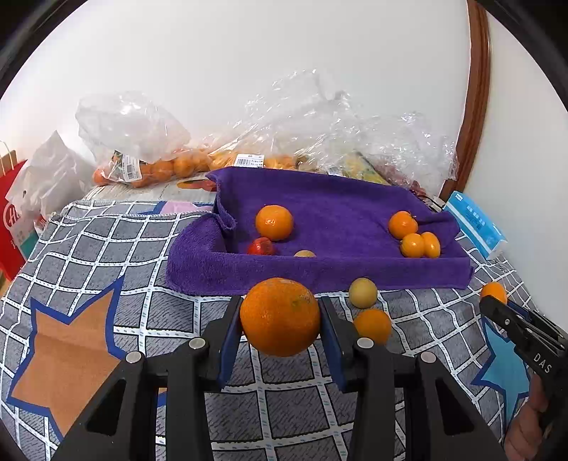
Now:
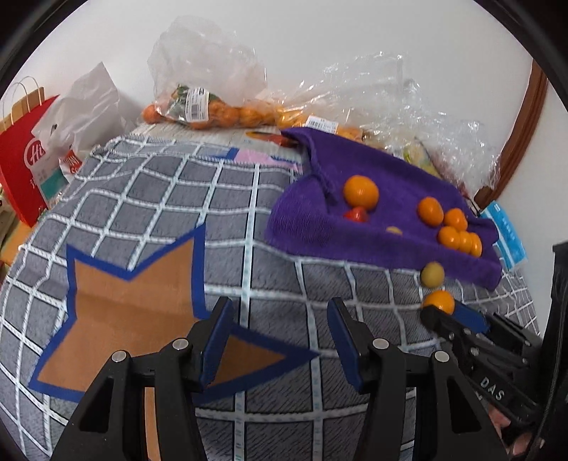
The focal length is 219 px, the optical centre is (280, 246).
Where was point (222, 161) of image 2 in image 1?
[148, 217]
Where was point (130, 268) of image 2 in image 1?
[69, 315]
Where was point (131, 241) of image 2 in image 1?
[72, 293]
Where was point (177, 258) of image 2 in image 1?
[100, 306]
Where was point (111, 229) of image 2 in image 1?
[60, 284]
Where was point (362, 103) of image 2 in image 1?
[290, 129]
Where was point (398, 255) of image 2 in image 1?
[307, 280]
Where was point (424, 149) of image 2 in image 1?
[363, 158]
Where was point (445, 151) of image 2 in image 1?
[386, 154]
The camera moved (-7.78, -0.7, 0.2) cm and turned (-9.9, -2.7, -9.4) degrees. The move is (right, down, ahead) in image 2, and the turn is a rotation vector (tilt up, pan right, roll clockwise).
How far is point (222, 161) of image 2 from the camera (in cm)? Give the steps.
In image 1: (148, 217)
Lens distortion: too large to triangulate
Estimated depth ≈ 23.5 cm
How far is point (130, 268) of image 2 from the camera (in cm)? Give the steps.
In image 1: (69, 315)
Lens distortion: too large to triangulate
Estimated depth ≈ 12.7 cm
